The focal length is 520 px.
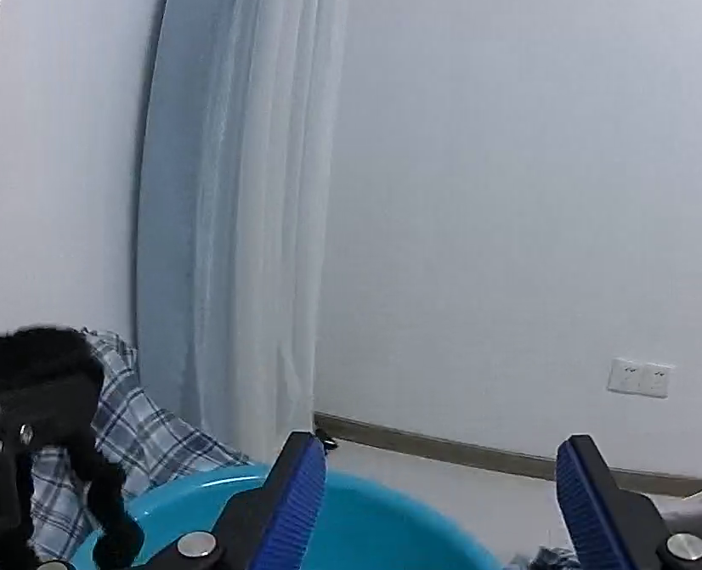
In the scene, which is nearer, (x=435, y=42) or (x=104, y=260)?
(x=104, y=260)

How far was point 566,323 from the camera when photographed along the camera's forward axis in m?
1.152

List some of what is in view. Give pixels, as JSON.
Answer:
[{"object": "plaid cloth", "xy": [157, 422]}]

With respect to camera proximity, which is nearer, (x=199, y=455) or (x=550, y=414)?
(x=199, y=455)

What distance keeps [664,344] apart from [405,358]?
0.647 metres

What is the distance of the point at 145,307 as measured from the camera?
2.683 ft

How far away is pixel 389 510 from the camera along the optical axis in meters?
0.415

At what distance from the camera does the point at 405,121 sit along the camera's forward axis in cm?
116.8

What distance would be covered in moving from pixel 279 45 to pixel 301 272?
0.466m

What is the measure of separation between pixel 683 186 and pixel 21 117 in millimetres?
1254

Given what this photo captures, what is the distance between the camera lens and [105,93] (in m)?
0.710

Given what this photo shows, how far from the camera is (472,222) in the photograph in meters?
1.177

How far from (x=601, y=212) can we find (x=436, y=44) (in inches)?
21.27

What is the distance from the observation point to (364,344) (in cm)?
133.7

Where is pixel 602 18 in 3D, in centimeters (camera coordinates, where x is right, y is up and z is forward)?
(53.8, 61.5, 96.8)

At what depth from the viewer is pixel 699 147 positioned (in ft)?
3.135

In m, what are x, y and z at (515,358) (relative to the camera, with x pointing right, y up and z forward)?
(0.396, -0.177, 1.213)

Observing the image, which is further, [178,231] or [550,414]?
[550,414]
